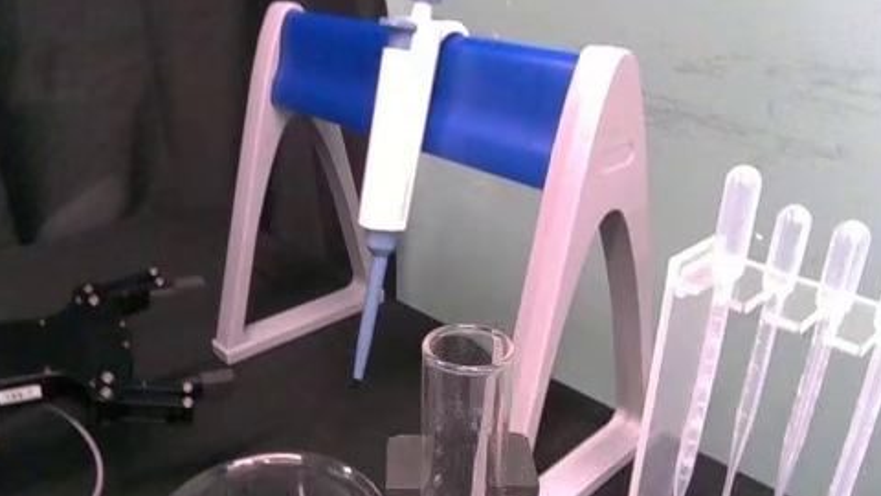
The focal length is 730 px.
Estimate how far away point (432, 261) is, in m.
1.078
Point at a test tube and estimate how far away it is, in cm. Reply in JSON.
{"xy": [467, 359], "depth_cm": 14.7}
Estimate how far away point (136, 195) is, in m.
0.857
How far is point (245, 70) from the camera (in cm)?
86.2
